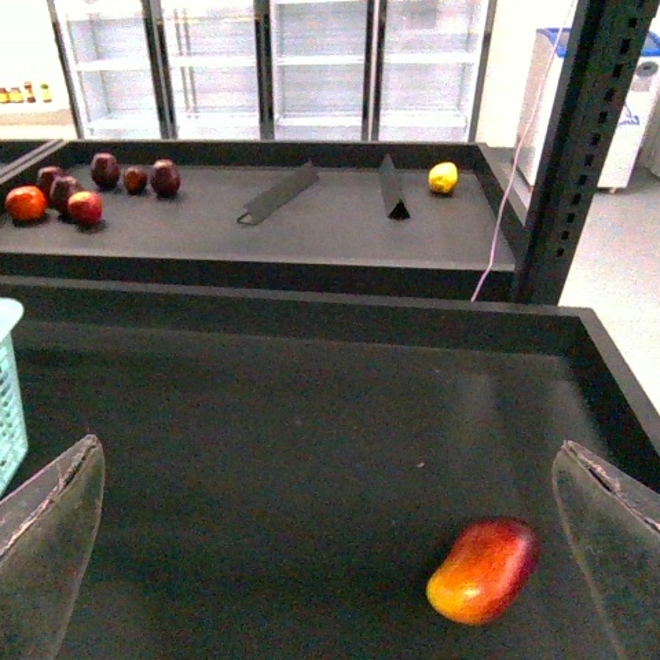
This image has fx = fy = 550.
- Ranking the yellow fruit at pixel (443, 175) and the orange-red fruit at pixel (480, 578) by distance from the camera, which comes out farther?
= yellow fruit
- How long is the orange-red fruit at pixel (480, 578)? Report lengths in cm. Leave out the unit.
= 10.7
